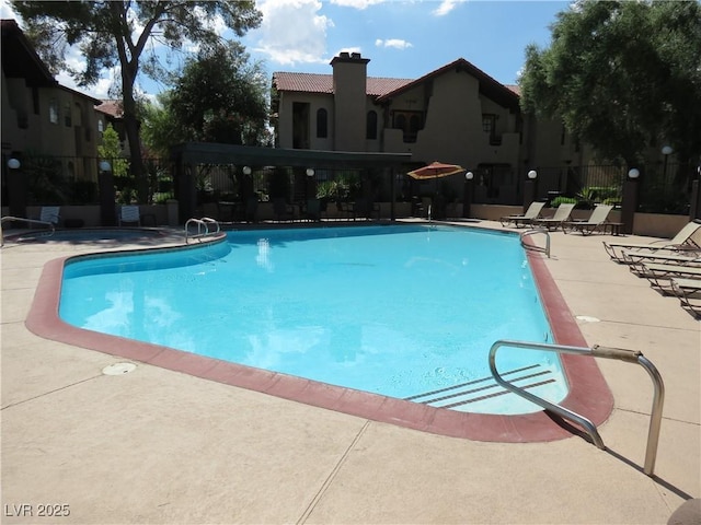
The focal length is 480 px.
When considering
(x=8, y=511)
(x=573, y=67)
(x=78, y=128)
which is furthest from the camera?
(x=78, y=128)

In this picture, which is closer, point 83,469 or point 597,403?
point 83,469

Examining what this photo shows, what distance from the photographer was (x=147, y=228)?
16.4m

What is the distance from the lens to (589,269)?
923 centimetres

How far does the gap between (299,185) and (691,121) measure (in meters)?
16.7

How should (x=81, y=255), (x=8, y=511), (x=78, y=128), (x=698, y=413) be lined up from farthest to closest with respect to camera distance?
(x=78, y=128)
(x=81, y=255)
(x=698, y=413)
(x=8, y=511)

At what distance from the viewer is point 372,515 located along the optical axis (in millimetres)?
2186

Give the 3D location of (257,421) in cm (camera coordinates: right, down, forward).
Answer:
(-59, 101, 305)

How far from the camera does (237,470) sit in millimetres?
2520

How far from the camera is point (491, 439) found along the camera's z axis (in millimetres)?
2902

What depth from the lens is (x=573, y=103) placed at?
19906 millimetres

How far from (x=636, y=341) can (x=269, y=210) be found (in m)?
17.8

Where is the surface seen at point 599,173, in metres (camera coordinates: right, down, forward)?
(13.80, -4.94, 26.64)

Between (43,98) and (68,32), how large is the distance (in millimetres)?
4091

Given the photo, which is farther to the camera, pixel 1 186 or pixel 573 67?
pixel 573 67

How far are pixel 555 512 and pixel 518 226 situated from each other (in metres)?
17.4

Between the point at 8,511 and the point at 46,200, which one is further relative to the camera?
the point at 46,200

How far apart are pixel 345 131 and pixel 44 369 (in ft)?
80.3

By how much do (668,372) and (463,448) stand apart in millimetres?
2426

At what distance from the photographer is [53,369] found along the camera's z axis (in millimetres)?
3893

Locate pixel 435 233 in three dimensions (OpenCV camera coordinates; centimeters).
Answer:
(332, -113, 1881)

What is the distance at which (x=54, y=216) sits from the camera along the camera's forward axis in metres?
15.7

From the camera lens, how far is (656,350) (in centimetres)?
464
